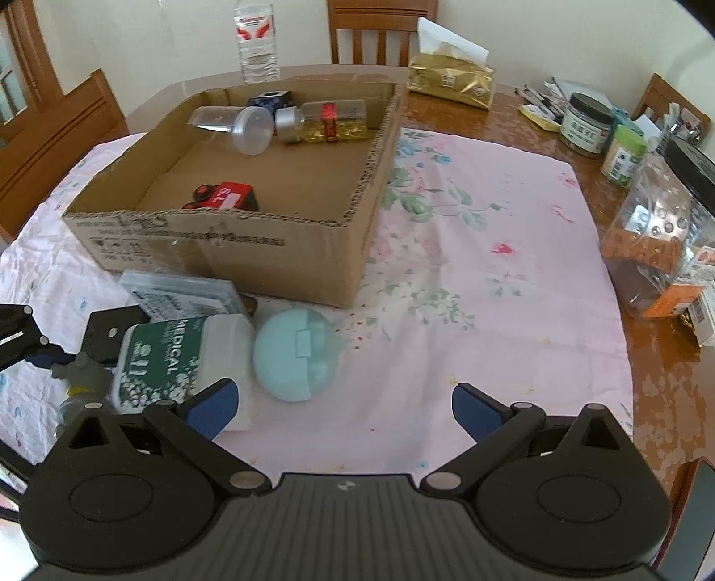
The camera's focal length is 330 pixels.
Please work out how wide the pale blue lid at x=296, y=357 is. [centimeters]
5.0cm

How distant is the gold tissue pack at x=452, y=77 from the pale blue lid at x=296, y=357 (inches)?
18.2in

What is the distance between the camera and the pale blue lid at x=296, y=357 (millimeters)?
185mm

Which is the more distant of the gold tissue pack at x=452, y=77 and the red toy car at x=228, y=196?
The gold tissue pack

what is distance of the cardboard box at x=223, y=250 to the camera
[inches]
7.6in

